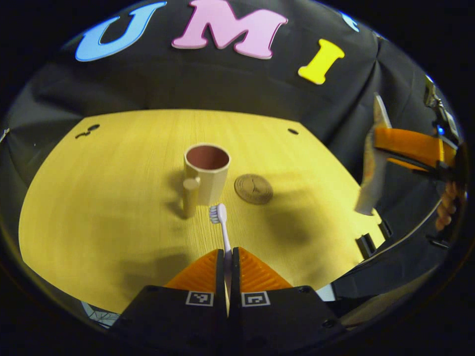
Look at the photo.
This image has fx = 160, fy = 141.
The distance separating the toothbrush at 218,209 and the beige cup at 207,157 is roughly 145 millimetres.
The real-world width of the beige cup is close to 62 millimetres.
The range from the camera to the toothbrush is 162 millimetres.
